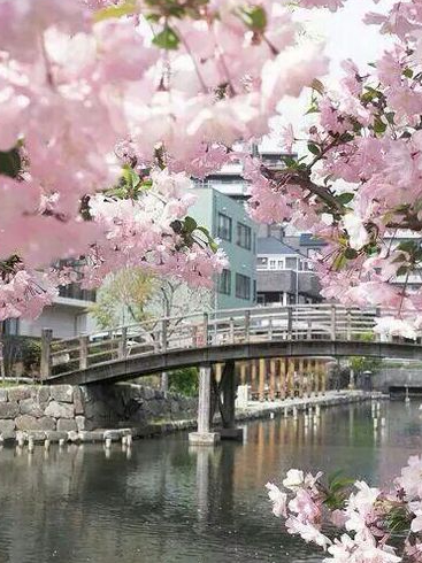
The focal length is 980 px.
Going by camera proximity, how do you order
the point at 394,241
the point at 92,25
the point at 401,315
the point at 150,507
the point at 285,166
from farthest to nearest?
1. the point at 150,507
2. the point at 285,166
3. the point at 394,241
4. the point at 401,315
5. the point at 92,25

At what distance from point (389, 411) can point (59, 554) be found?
33.7 metres

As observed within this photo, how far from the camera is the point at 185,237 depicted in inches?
176

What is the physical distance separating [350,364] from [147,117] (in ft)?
186

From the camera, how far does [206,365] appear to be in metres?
22.9

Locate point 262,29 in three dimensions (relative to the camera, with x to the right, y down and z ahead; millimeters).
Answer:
(62, -302, 1169)

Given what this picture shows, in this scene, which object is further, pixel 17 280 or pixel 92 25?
pixel 17 280

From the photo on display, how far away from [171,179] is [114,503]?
10.2m

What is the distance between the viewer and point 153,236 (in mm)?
4174

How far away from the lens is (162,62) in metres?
1.27

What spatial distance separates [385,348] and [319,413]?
1750 centimetres

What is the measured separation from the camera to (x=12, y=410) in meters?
21.1

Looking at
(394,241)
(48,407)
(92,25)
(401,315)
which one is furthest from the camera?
(48,407)

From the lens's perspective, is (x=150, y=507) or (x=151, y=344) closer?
(x=150, y=507)

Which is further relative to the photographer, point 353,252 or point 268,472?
point 268,472

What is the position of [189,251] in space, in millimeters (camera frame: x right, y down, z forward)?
(-105, -146, 4708)

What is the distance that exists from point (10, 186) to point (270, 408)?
33693 mm

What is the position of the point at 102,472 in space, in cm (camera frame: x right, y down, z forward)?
(-181, 320, 1651)

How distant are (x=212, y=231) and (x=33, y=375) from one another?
38.1ft

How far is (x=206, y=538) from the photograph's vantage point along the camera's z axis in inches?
441

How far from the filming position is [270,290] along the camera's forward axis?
5290 cm

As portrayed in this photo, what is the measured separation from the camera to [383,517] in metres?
3.28

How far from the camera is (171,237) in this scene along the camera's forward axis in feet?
14.6
